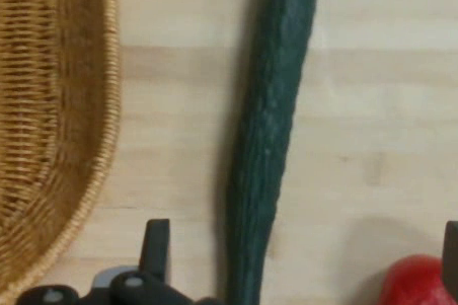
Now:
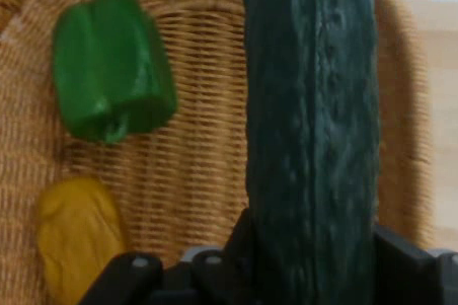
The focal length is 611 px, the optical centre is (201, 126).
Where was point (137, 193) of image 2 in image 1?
out of view
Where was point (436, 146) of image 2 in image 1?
out of view
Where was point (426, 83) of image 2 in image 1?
out of view
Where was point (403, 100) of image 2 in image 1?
out of view
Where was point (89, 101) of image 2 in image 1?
out of view
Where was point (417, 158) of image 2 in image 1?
out of view
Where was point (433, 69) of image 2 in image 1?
out of view
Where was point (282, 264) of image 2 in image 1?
out of view
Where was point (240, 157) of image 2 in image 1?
out of view
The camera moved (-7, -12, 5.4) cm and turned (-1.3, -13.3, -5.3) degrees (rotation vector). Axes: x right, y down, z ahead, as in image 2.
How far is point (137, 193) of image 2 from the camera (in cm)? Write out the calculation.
Same point in image 1: out of view, so can't triangulate
Estimated depth ≈ 39.0 cm
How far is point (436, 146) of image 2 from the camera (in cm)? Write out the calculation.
Same point in image 1: out of view, so can't triangulate
Estimated depth ≈ 37.0 cm
